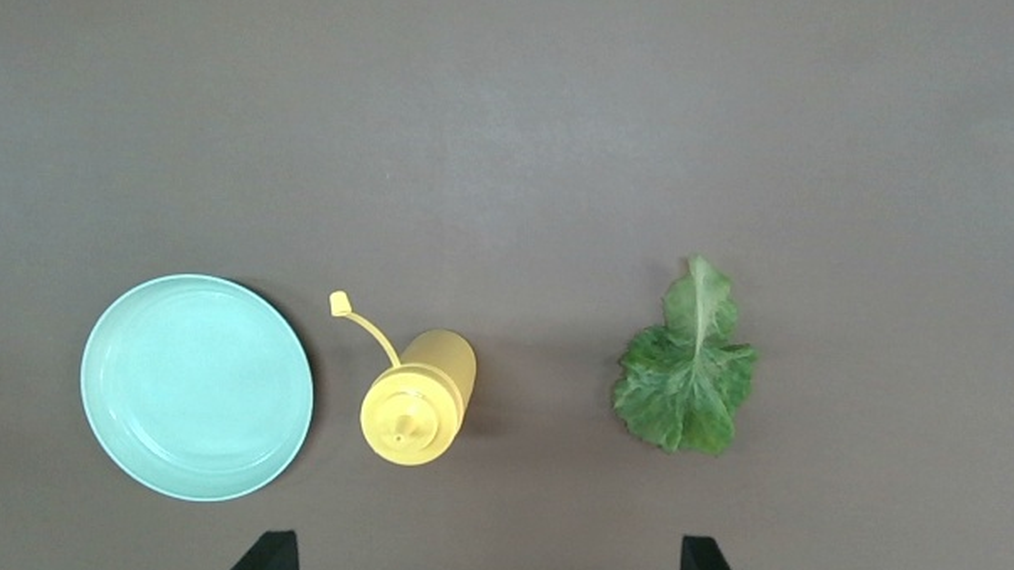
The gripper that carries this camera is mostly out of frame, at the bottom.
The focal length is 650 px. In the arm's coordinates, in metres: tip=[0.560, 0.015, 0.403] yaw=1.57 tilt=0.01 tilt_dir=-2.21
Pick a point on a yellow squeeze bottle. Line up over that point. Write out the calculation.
Yellow squeeze bottle: pixel (417, 397)
Spot straight below the gripper: (527, 334)
Gap right in the image ≈ -0.064 m
Gap up in the image ≈ -0.014 m
Image right, in the arm's axes = (cos(yaw), sin(yaw)) = (cos(1.57), sin(1.57)) = (0.001, 1.000)
Image up, in the arm's axes = (-sin(yaw), cos(yaw)) = (-1.000, 0.001)
Move = gap right · image right + gap up · image up = -0.064 · (0.001, 1.000) + (-0.014) · (-1.000, 0.001) = (0.014, -0.064) m
New position = tip + move = (0.560, 0.015) + (0.014, -0.064) = (0.574, -0.049) m
Distance to move = √(0.014² + (-0.064)²) = 0.066 m
Lined up to begin with (within 0.02 m)? 0.066 ≥ 0.02, so no
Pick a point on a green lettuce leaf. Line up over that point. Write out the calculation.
Green lettuce leaf: pixel (686, 389)
Spot straight below the gripper: (527, 334)
Gap right in the image ≈ 0.135 m
Gap up in the image ≈ -0.046 m
Image right, in the arm's axes = (cos(yaw), sin(yaw)) = (cos(1.57), sin(1.57)) = (0.001, 1.000)
Image up, in the arm's axes = (-sin(yaw), cos(yaw)) = (-1.000, 0.001)
Move = gap right · image right + gap up · image up = 0.135 · (0.001, 1.000) + (-0.046) · (-1.000, 0.001) = (0.046, 0.135) m
New position = tip + move = (0.560, 0.015) + (0.046, 0.135) = (0.606, 0.150) m
Distance to move = √(0.046² + 0.135²) = 0.143 m
Lined up to begin with (within 0.02 m)? 0.143 ≥ 0.02, so no
